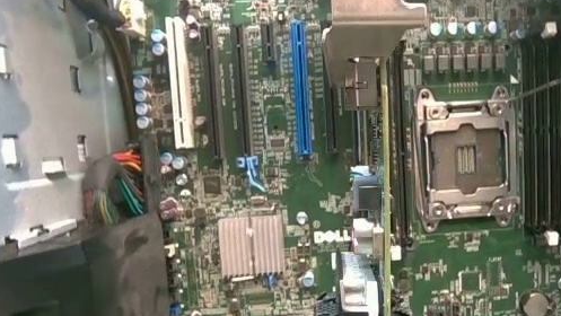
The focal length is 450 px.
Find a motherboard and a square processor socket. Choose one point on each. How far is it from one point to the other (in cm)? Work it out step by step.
Motherboard: pixel (264, 151), depth: about 31.4 cm
Square processor socket: pixel (465, 151), depth: about 32.1 cm
Difference across the image: about 14.4 cm
Depth difference = 32.1 - 31.4 = 0.7 cm
Distance = sqrt(difference across the image^2 + depth difference^2) = sqrt(14.4^2 + 0.7^2) = 14.4 cm
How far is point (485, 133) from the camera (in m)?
0.321
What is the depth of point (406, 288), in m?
0.329
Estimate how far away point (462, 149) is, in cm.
32.1
